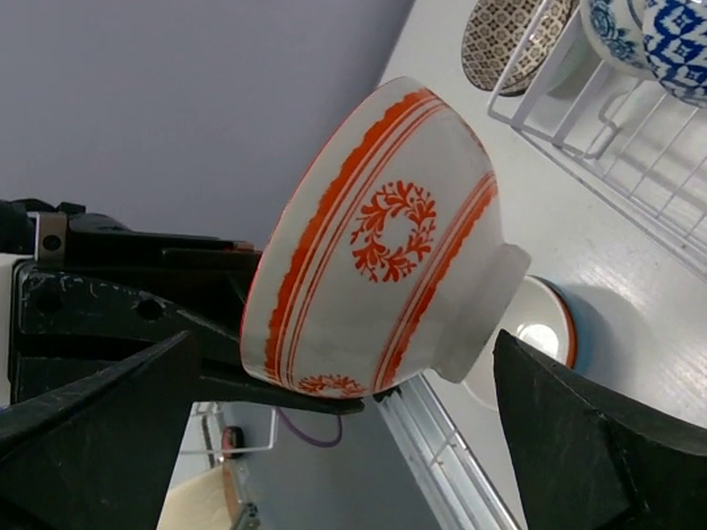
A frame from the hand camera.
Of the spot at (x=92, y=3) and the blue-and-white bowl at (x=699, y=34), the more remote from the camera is the spot at (x=92, y=3).
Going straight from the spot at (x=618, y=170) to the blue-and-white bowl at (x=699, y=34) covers 17.3 cm.
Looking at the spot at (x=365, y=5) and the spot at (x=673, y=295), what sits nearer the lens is the spot at (x=673, y=295).
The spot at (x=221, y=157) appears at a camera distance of 80.2 cm.
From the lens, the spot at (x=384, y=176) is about 12.6 cm away.
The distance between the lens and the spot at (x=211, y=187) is 82.8 cm.
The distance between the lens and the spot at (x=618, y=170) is 42.8 cm.
